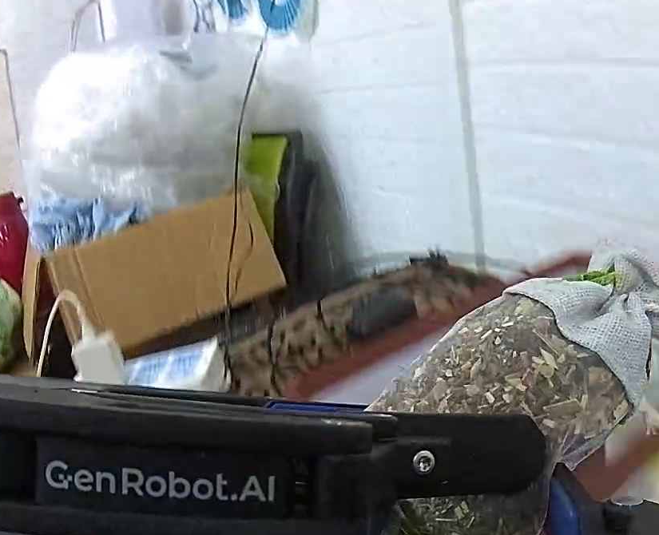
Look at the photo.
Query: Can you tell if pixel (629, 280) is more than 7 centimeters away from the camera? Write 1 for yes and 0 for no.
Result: 1
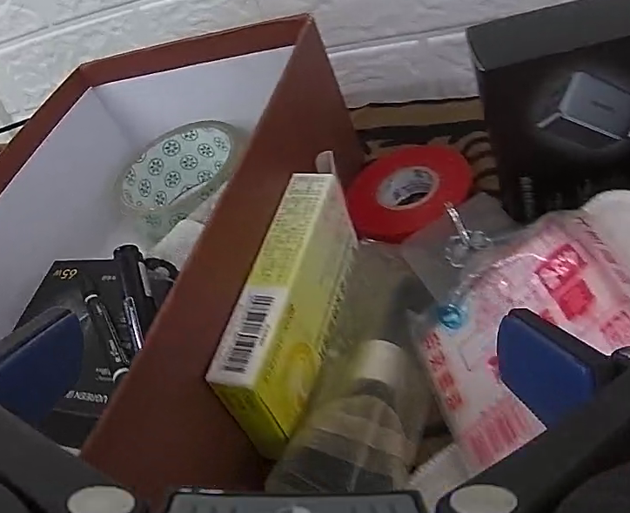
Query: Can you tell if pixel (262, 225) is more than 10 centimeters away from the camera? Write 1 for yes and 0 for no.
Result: 1
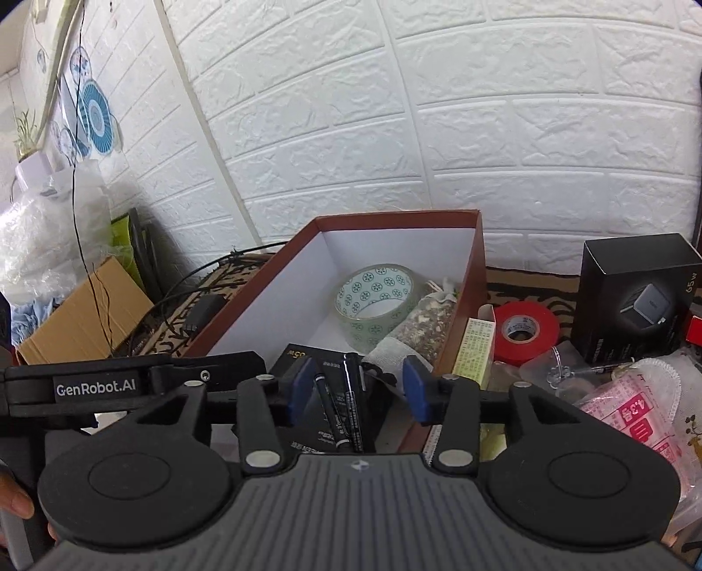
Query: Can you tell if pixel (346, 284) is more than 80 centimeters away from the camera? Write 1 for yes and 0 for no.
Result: 0
